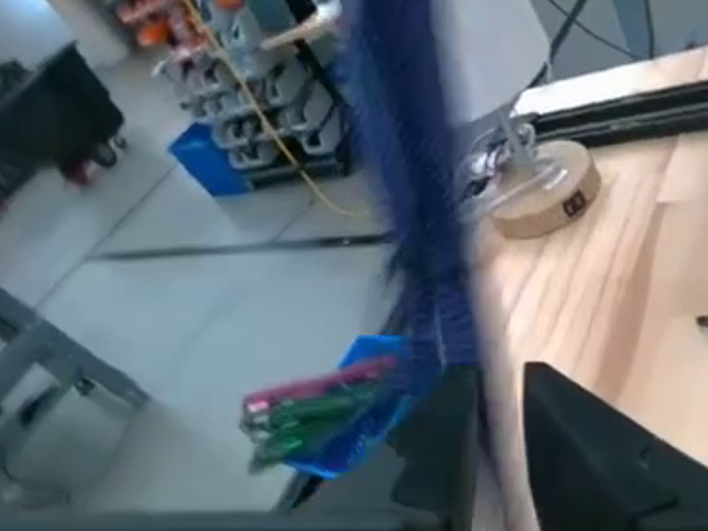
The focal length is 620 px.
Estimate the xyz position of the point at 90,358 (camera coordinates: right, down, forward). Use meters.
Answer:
(-1.161, 0.420, 2.932)

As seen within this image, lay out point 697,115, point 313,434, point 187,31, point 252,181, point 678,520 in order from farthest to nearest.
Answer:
point 252,181
point 187,31
point 697,115
point 313,434
point 678,520

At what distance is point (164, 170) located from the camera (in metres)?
5.578

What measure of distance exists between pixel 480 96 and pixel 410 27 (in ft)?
1.685

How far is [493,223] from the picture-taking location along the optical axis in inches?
28.96

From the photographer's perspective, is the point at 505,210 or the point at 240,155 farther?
the point at 240,155

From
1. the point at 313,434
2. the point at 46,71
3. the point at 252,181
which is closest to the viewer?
the point at 313,434

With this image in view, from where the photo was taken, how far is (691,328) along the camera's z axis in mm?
487

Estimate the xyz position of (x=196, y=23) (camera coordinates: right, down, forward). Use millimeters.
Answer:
(-762, -1198, 3241)

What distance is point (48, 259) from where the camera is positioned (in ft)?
18.347

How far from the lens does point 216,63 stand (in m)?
3.491

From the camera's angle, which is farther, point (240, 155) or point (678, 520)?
point (240, 155)

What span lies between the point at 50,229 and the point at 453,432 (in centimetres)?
635.9

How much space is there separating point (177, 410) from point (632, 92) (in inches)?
94.75

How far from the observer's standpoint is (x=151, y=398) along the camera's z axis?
9.659ft

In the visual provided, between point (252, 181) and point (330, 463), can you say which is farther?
point (252, 181)

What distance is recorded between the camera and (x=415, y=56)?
112 mm

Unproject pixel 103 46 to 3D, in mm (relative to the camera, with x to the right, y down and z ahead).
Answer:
(-2259, -2003, 6102)

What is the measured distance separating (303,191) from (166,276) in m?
1.009

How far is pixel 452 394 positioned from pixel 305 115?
3.438m

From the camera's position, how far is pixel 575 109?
0.811m

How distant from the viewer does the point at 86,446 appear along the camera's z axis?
9.745 feet

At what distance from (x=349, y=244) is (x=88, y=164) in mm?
3918
